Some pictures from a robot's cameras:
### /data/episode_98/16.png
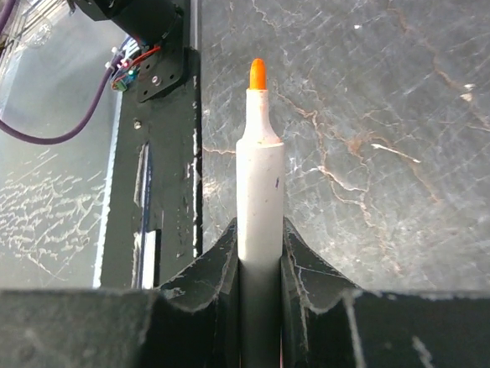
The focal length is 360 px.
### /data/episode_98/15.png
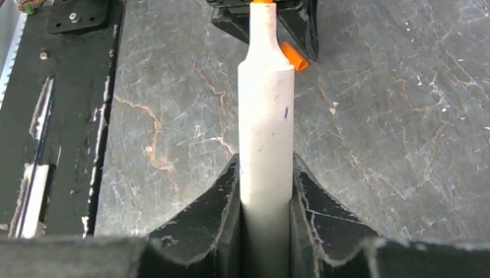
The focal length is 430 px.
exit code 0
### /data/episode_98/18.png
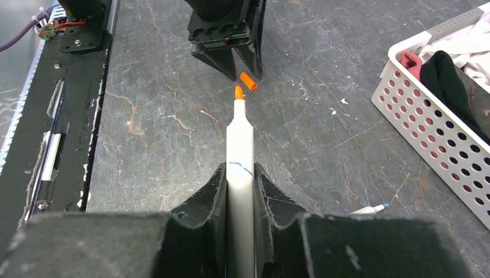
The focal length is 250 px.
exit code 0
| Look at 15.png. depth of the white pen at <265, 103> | 0.092 m |
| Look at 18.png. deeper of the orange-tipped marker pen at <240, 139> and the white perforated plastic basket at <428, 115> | The white perforated plastic basket |
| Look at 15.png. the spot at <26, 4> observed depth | 0.492 m |
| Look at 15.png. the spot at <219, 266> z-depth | 0.062 m |
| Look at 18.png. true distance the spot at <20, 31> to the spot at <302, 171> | 0.558 m |
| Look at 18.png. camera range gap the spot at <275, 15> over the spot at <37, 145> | 0.098 m |
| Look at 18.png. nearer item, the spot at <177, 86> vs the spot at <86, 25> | The spot at <177, 86> |
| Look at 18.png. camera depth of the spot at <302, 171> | 0.306 m |
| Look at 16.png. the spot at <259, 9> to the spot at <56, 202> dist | 0.323 m |
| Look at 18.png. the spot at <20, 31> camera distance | 0.457 m |
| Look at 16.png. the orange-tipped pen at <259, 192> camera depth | 0.094 m |
